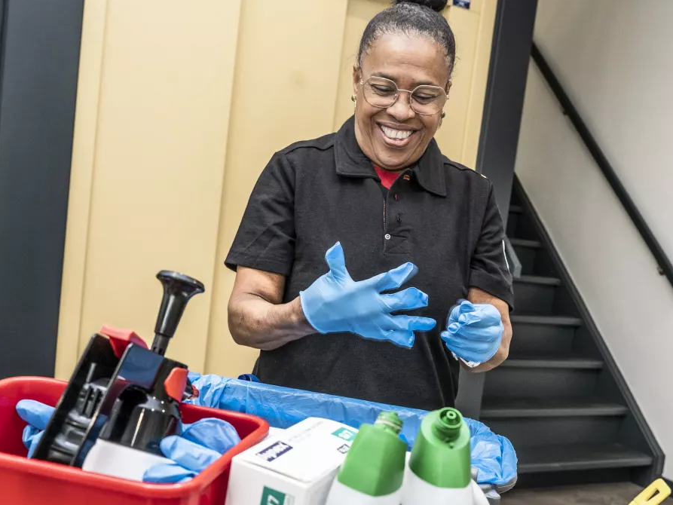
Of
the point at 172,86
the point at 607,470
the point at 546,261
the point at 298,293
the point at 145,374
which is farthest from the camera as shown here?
the point at 546,261

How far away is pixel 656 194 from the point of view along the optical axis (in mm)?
3289

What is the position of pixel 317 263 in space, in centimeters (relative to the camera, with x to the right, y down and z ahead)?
(-3, 2, 111)

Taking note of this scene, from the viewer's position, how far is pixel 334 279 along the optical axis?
0.82 meters

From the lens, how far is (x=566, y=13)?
3.98 meters

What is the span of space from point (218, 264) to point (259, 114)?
54 centimetres

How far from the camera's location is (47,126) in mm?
1999

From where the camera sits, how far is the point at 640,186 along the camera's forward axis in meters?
3.38

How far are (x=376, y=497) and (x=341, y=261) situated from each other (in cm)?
36

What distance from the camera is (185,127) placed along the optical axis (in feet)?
7.19

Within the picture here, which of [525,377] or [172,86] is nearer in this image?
[172,86]

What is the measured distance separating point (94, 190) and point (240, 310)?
127 cm

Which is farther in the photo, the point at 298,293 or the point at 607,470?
the point at 607,470

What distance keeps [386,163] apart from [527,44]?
1821mm

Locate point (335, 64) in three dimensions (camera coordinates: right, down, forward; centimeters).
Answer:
(0, -67, 244)

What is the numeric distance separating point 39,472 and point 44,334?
1741 mm

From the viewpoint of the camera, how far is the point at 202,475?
458 mm

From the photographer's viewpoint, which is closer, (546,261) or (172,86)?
(172,86)

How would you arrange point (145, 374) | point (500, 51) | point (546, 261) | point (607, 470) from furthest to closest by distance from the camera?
point (546, 261), point (607, 470), point (500, 51), point (145, 374)

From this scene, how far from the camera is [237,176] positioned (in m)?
2.37

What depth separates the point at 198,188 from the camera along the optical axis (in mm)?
2234

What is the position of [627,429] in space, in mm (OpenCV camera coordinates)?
(1440, 876, 3320)

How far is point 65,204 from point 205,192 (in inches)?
17.3
